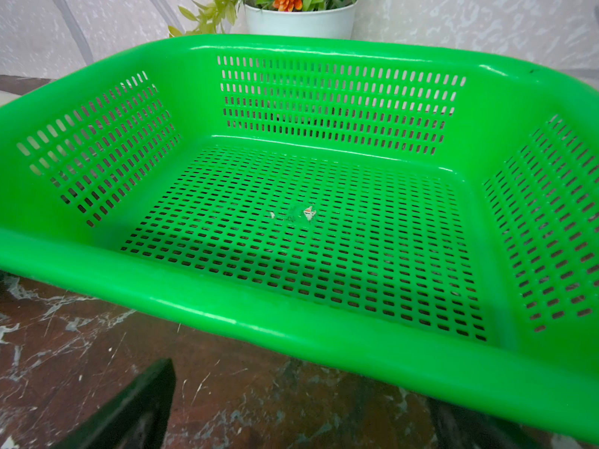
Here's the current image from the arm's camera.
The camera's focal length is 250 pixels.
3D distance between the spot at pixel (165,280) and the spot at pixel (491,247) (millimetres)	233
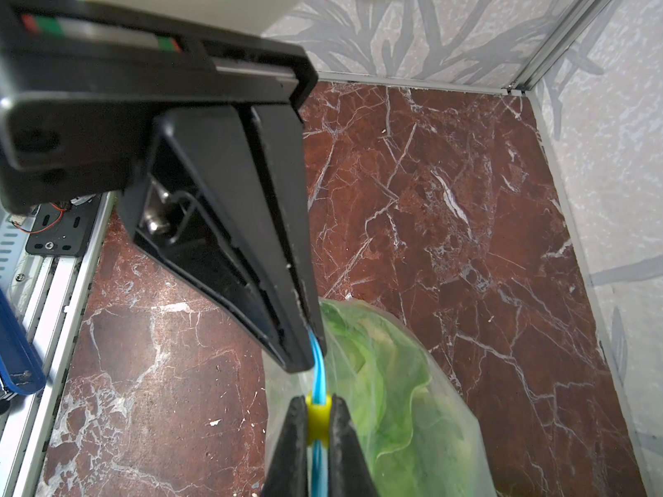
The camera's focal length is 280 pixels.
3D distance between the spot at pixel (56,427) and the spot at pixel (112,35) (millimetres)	422
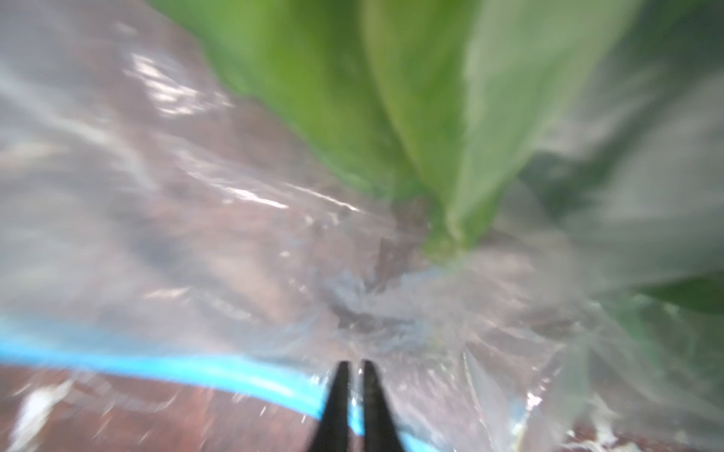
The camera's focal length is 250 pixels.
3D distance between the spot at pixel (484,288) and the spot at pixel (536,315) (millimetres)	29
